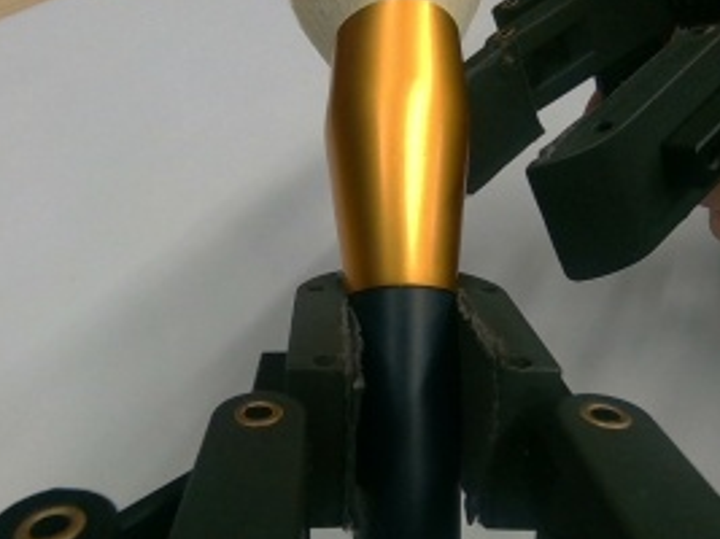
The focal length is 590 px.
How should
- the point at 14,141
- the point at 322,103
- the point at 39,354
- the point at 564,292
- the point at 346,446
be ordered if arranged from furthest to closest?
the point at 322,103, the point at 14,141, the point at 564,292, the point at 39,354, the point at 346,446

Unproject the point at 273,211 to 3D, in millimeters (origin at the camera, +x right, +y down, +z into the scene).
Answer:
(-41, -27, 275)

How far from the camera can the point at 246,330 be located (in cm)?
22.8

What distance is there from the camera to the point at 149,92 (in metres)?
0.33

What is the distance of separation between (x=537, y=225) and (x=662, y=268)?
0.195 ft

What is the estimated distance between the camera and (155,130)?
30.6cm

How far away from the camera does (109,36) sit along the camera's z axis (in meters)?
0.36

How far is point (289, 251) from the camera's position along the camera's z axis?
25.8cm

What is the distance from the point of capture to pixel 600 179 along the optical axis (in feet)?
0.29

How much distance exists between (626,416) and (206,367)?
171mm

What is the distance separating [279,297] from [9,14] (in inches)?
12.82

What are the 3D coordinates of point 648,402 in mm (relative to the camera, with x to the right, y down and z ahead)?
(110, 51, 224)

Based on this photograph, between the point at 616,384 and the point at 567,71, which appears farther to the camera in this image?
the point at 616,384

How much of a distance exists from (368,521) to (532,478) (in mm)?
24

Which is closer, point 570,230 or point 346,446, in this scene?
point 346,446

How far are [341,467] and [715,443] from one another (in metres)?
0.20

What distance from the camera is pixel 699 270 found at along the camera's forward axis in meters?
0.28

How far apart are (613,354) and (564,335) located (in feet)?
0.07

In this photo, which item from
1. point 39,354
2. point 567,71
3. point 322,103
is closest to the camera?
point 567,71

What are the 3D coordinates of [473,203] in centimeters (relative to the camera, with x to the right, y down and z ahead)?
(5.6, -3.3, 29.2)

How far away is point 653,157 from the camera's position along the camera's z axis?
0.302ft

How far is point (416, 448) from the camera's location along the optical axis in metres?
0.08

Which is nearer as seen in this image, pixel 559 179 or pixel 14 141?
pixel 559 179
